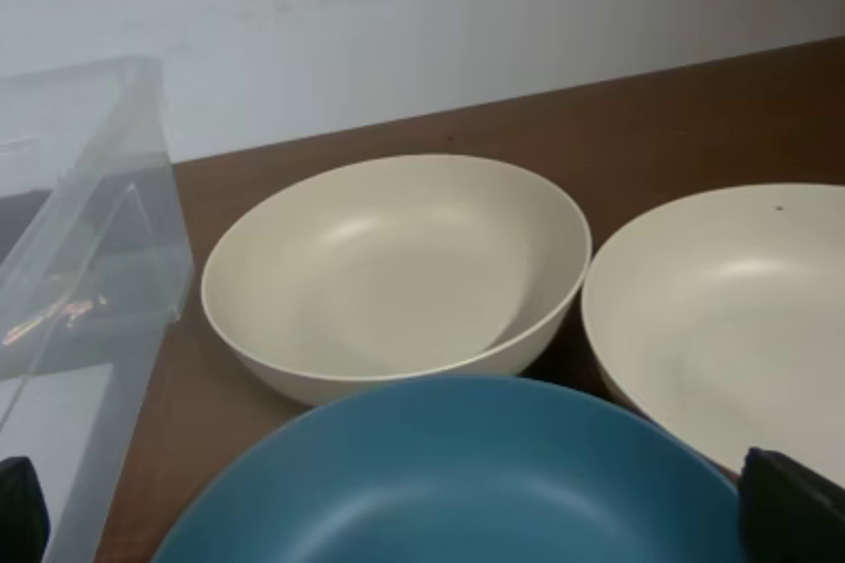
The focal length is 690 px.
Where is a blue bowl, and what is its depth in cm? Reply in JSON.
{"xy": [461, 500], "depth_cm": 27.3}
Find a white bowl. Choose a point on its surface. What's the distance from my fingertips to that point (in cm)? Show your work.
Where the fingertips would meet: at (372, 495), depth ≈ 9.5 cm
White bowl: at (395, 275), depth ≈ 42.4 cm
Ahead = object depth - fingertip depth = 42.4 - 9.5 = 32.9 cm
Right of the fingertips ≈ 1.4 cm
Down from the fingertips ≈ -1.4 cm
Total distance = √(ahead² + right² + down²) = √(32.9² + 1.4² + (-1.4)²) = 33.0 cm
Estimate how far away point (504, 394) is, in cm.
26.5
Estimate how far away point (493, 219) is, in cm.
43.2
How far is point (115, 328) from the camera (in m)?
0.323
